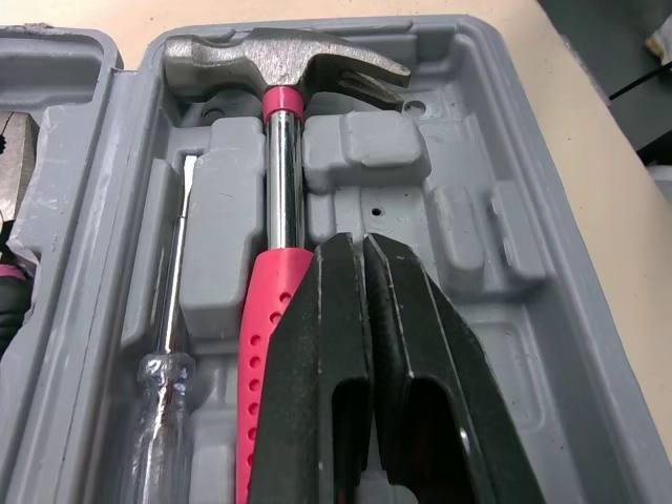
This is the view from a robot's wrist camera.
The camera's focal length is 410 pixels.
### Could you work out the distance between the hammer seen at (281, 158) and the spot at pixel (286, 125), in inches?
0.4in

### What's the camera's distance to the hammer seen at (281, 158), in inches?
4.4in

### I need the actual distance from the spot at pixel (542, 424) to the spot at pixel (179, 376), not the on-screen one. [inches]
3.3in

